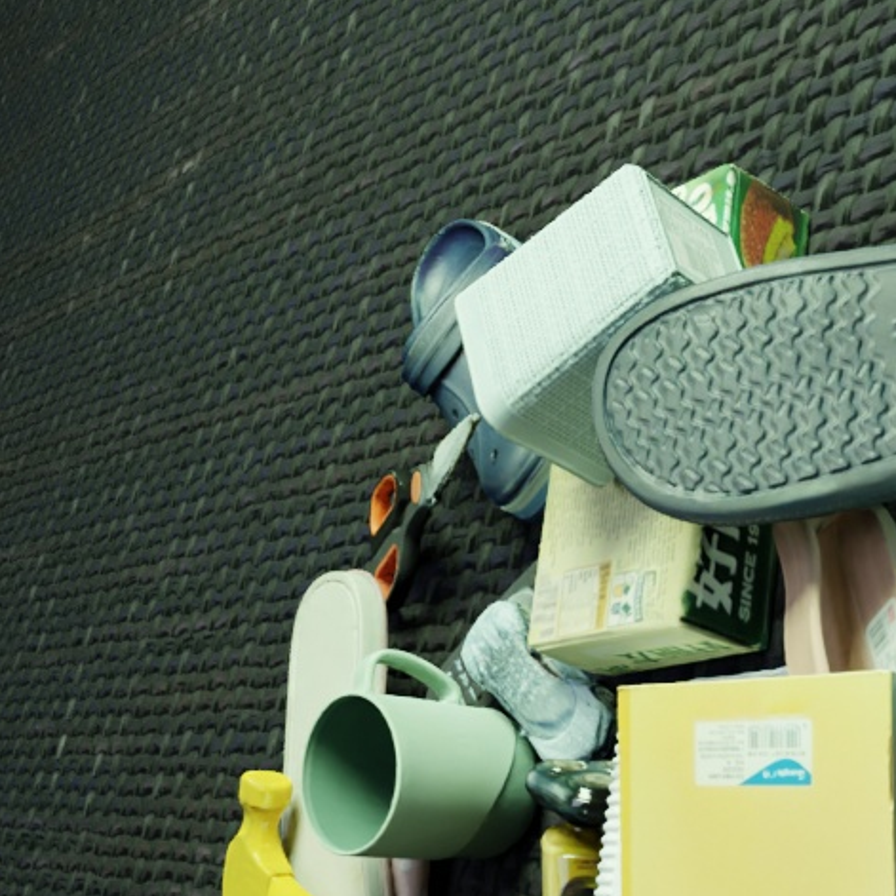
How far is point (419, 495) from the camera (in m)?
0.989
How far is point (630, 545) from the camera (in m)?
0.847
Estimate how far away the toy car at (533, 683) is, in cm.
91.5
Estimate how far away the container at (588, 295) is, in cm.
80.9
